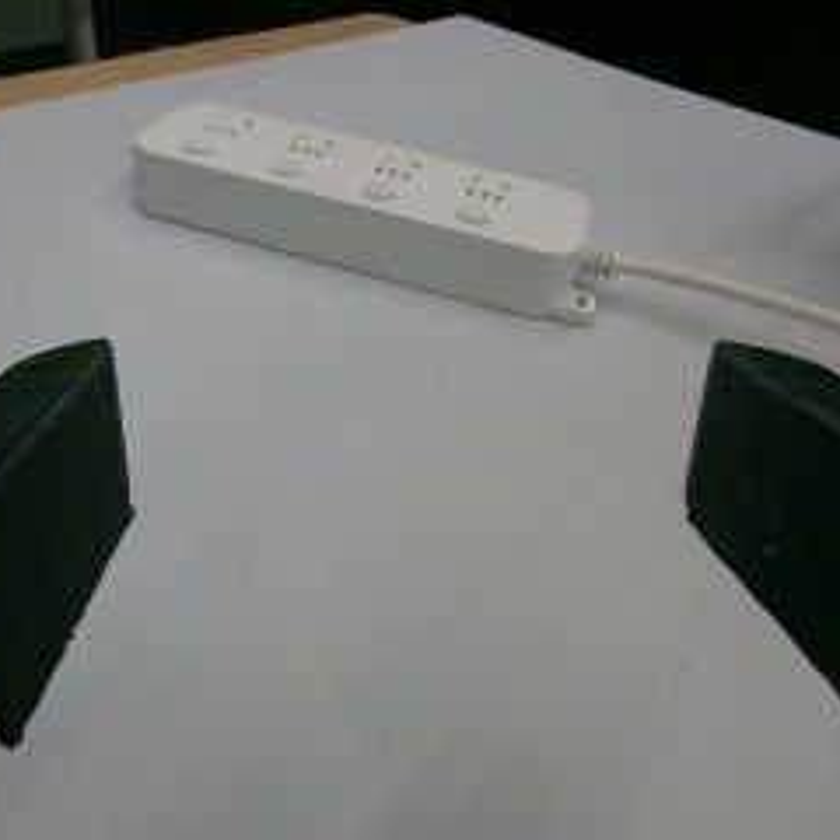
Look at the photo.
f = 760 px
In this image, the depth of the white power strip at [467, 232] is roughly 31 cm.
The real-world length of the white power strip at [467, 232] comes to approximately 20 cm.
